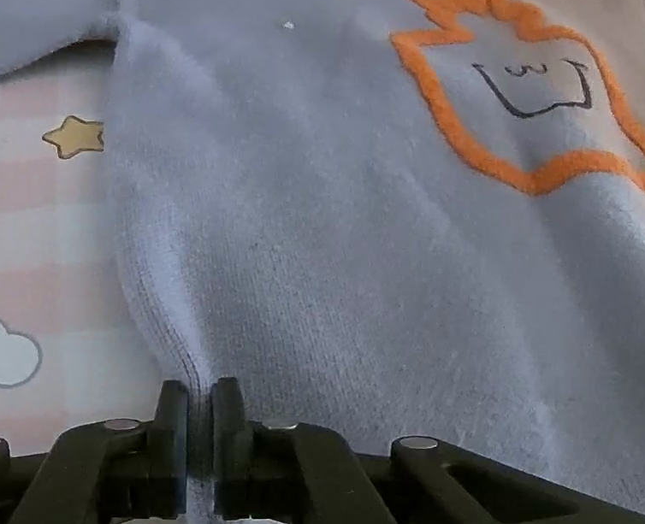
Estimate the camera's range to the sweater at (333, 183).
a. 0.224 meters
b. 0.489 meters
a
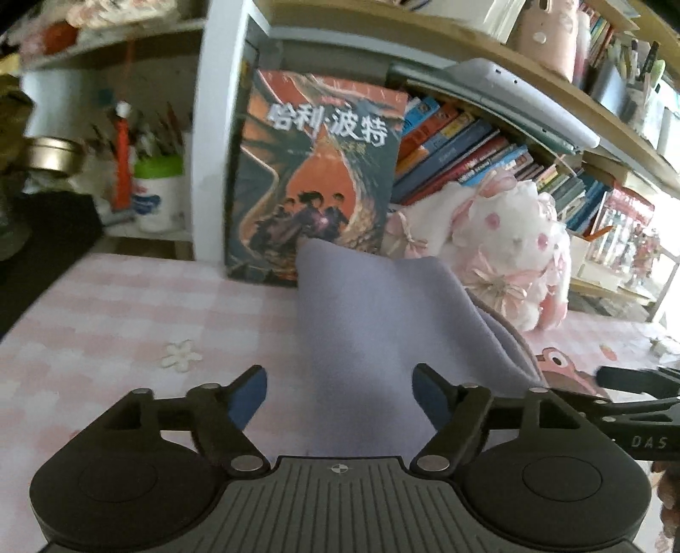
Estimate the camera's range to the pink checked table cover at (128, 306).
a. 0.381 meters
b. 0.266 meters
b
